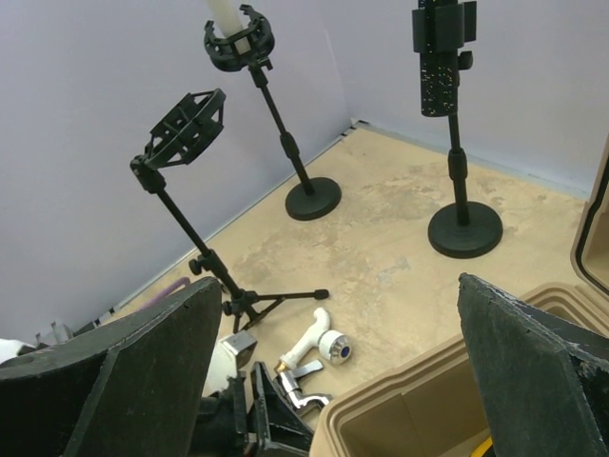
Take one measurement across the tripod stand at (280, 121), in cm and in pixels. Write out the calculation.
Real size: about 32.3 cm
Endpoints: (236, 33), (326, 213)
Size in the image = sqrt((326 - 236)^2 + (213 - 33)^2) = 201 px
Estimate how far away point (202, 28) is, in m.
0.706
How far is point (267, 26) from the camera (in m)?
0.620
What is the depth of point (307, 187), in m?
0.768
